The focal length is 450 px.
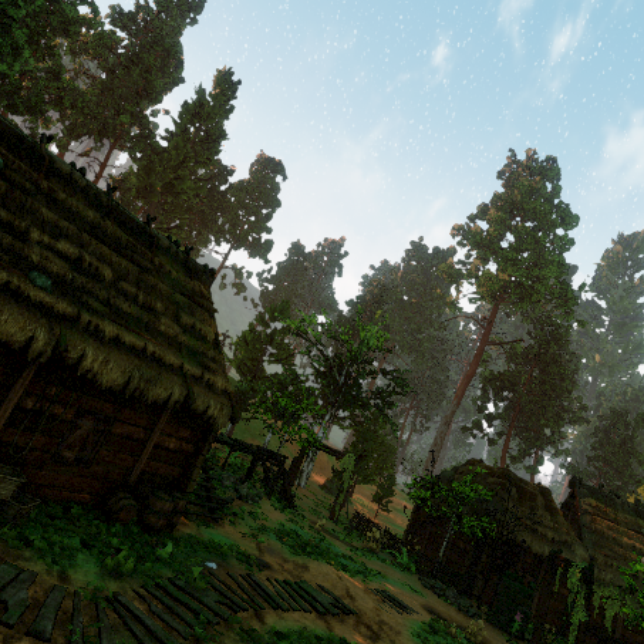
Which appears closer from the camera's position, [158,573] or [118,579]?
[118,579]

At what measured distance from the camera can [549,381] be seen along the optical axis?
2394 inches

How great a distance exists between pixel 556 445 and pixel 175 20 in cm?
7734

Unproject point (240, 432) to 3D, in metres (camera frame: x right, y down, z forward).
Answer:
(-8.25, 10.89, 46.06)

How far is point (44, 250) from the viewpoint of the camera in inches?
397

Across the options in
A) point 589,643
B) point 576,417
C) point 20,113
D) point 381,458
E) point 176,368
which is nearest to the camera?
point 176,368

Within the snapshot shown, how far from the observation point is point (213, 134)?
170ft

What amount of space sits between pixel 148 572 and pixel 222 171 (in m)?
54.5

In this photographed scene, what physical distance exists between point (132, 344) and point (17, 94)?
31.8 m

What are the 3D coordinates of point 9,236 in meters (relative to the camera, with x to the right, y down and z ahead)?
(-6.78, -1.87, 9.37)

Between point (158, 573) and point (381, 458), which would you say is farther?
point (381, 458)

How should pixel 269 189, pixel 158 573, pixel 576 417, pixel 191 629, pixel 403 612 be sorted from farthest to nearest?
pixel 576 417
pixel 269 189
pixel 403 612
pixel 158 573
pixel 191 629

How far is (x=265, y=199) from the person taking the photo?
5997 cm

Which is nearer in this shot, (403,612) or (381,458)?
(403,612)

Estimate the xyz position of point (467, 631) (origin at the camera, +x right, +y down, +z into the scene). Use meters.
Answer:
(4.90, 10.53, 16.73)

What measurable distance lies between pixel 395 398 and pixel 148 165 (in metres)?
48.3

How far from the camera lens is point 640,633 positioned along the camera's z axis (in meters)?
24.8

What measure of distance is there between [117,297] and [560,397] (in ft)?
205

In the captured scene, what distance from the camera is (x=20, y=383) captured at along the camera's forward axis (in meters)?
9.29

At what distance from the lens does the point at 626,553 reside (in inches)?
1046

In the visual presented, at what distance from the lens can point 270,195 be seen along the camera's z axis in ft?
197

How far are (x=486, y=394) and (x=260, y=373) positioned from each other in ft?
114

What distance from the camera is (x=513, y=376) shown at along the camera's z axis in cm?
6278
